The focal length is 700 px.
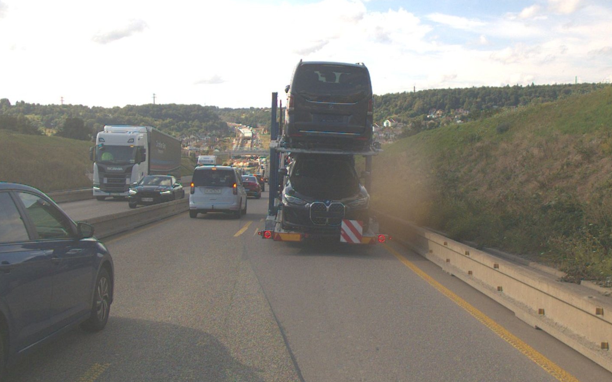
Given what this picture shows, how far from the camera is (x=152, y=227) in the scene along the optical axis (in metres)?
20.7

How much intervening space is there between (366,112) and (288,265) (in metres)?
3.78

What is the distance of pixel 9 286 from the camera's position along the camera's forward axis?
180 inches

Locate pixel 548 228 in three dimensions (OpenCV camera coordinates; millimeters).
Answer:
(4997, 746, 14246)

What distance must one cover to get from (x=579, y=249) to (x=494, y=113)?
45780mm

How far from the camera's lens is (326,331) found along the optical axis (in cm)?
714

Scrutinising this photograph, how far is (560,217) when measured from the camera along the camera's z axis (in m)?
15.4

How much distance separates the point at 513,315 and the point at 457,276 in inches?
126

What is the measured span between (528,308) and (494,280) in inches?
56.9

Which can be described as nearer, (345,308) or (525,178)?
(345,308)

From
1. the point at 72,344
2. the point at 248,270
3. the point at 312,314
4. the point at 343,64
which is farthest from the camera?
the point at 343,64

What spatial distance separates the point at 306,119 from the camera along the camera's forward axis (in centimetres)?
1414

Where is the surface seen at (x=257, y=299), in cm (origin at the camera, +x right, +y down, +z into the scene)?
(-62, 131, 891)

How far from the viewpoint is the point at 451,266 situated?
1154cm

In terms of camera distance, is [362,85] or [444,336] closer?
[444,336]

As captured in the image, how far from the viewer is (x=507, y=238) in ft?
49.0

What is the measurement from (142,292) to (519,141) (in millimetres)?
27821

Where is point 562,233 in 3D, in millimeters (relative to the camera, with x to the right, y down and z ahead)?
(4920, 782, 13299)

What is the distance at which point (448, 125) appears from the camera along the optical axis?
65.9 metres

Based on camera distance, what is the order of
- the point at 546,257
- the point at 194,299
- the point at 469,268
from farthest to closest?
the point at 546,257 → the point at 469,268 → the point at 194,299

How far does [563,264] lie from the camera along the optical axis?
39.1ft

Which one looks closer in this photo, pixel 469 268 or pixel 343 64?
pixel 469 268

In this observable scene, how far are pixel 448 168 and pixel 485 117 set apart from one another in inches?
480
